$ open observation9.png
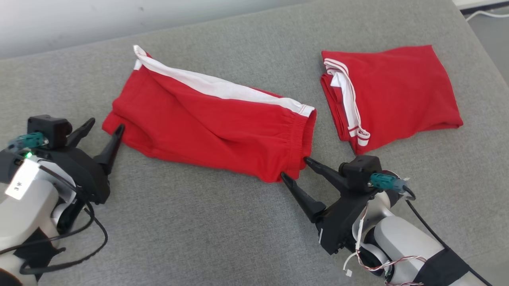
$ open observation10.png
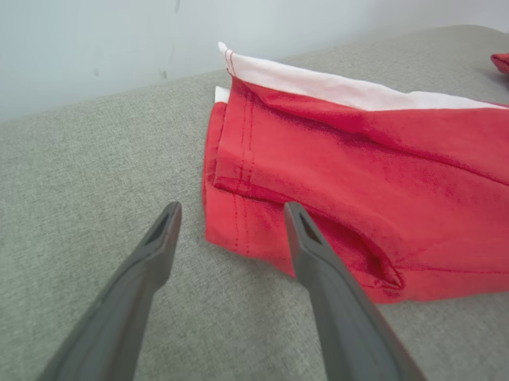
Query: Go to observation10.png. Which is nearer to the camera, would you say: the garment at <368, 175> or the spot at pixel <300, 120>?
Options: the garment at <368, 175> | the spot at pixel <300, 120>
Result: the garment at <368, 175>
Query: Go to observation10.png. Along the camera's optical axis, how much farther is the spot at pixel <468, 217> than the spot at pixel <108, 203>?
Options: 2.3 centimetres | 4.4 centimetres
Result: 2.3 centimetres
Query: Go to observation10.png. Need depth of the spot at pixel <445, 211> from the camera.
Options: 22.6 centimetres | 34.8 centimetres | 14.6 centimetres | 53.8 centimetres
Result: 14.6 centimetres
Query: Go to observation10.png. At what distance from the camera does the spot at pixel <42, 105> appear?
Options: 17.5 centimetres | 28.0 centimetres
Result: 28.0 centimetres
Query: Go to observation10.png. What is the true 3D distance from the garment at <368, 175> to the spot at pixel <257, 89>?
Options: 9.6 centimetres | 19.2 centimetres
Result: 9.6 centimetres
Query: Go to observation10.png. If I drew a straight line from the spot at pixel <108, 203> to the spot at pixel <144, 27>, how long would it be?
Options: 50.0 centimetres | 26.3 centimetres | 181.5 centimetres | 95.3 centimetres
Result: 26.3 centimetres
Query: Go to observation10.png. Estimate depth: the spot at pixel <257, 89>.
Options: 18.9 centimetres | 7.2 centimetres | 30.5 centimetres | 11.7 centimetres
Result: 18.9 centimetres
